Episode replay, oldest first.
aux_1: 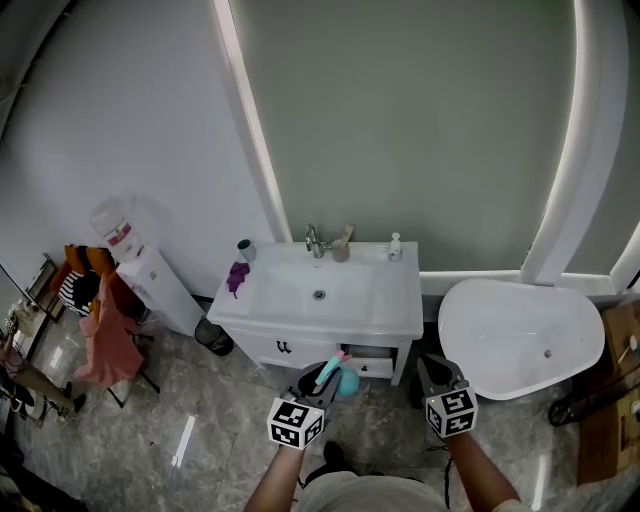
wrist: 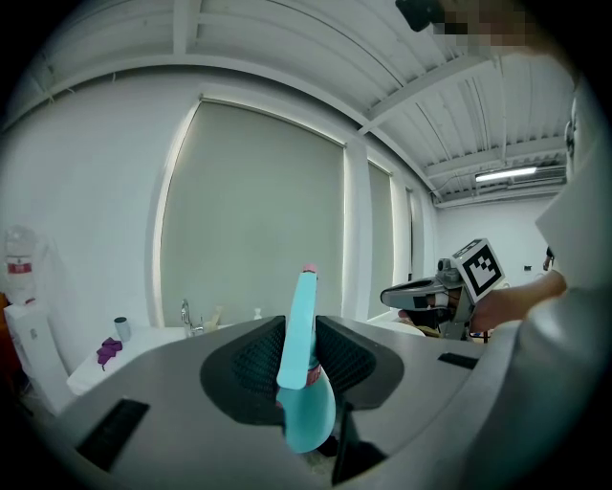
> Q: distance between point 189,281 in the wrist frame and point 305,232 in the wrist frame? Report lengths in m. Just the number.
0.905
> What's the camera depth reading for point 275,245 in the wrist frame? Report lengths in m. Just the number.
1.046
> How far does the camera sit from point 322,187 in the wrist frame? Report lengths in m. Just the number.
1.304
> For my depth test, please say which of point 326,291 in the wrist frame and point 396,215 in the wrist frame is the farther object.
point 396,215 in the wrist frame
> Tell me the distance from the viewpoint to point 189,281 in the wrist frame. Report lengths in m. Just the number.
0.733
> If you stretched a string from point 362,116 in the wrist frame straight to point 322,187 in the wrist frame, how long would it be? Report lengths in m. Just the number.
0.933
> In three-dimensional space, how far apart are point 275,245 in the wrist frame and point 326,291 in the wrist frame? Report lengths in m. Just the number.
0.626
